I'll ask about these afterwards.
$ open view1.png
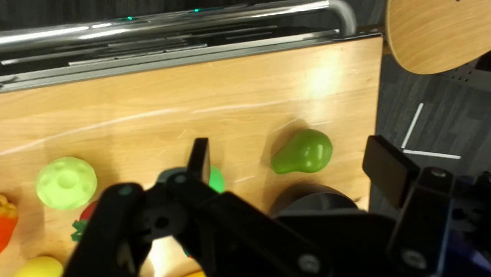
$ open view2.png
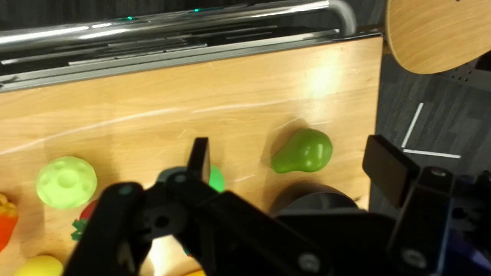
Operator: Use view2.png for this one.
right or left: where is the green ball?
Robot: left
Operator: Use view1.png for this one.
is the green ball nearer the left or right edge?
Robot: left
